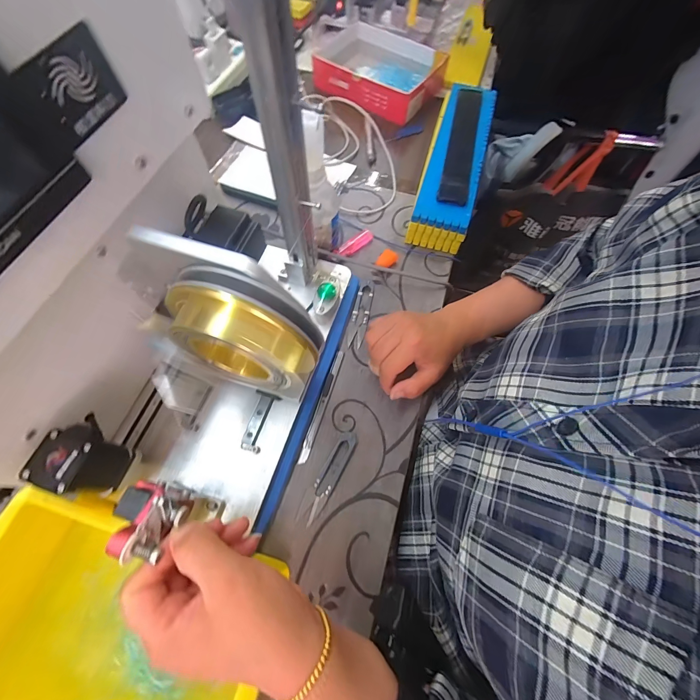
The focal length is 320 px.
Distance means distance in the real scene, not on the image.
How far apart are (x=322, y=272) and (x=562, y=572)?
368 millimetres

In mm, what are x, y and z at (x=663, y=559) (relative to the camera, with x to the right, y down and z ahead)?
(140, 93, 142)

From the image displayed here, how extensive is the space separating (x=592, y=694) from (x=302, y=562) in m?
0.251

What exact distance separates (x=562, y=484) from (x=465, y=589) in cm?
9.1

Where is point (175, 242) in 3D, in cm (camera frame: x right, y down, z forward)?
(-11.7, -7.2, 21.3)

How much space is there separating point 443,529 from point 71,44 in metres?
0.397

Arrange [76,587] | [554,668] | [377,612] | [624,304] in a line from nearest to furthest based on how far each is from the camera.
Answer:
[554,668] → [624,304] → [377,612] → [76,587]

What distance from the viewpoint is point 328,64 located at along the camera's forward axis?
580 mm

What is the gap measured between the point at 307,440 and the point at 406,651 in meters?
0.199

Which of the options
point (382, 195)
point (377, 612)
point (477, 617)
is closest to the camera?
point (477, 617)

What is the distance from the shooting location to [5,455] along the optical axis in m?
0.243

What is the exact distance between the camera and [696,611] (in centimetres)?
12.9

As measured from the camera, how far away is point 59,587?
1.023 feet

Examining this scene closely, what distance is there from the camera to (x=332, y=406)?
0.385 metres

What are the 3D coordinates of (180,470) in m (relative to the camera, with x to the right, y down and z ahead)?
(-0.176, 0.126, 0.331)

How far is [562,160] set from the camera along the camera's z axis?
0.718m

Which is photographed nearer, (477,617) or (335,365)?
(477,617)

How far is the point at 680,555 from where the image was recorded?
0.454 ft

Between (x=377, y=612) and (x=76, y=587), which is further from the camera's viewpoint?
(x=76, y=587)

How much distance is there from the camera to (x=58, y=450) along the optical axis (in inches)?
9.82

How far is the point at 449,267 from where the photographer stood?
1.548 feet

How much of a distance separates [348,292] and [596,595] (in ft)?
1.192
